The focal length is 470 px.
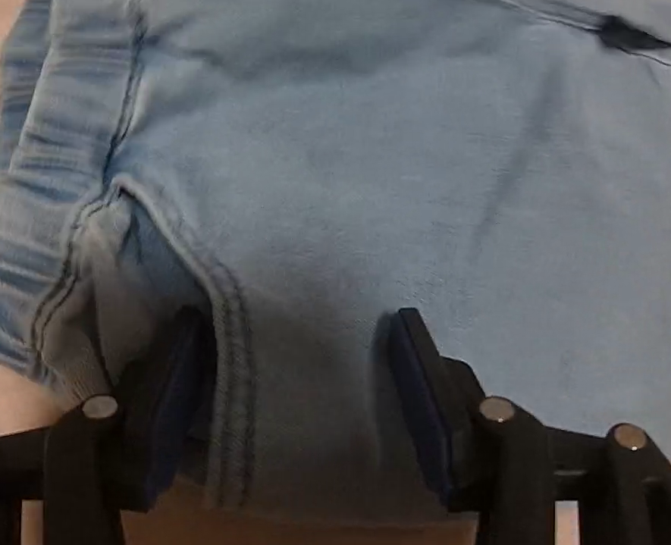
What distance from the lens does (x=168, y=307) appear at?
0.115 m

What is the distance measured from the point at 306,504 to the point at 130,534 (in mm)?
50

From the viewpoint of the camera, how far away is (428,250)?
0.437 feet

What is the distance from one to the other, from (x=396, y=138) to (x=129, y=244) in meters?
0.087

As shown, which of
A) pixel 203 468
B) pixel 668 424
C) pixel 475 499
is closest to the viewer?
pixel 475 499

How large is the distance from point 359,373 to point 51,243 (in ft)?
0.290

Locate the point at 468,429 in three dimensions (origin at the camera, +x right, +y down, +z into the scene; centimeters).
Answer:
(2.4, 2.8, 7.8)

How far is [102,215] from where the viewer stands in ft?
0.376

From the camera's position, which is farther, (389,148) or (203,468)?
(389,148)

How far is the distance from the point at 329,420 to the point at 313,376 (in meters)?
0.012

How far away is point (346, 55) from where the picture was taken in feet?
0.495

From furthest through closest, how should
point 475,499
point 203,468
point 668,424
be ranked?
point 668,424, point 203,468, point 475,499

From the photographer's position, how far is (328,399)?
116mm

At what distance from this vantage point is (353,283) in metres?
0.126

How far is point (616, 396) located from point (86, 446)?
0.150 meters

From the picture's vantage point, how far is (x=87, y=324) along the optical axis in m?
0.109

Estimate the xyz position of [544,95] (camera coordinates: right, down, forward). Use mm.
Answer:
(81, -65, 156)

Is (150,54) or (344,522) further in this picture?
(150,54)

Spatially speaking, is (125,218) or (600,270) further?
(600,270)

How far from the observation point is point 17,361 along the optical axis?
0.104m

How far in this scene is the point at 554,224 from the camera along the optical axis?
145mm

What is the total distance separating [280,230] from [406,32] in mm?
93

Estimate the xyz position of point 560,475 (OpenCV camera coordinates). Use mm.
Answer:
(40, 37, 71)
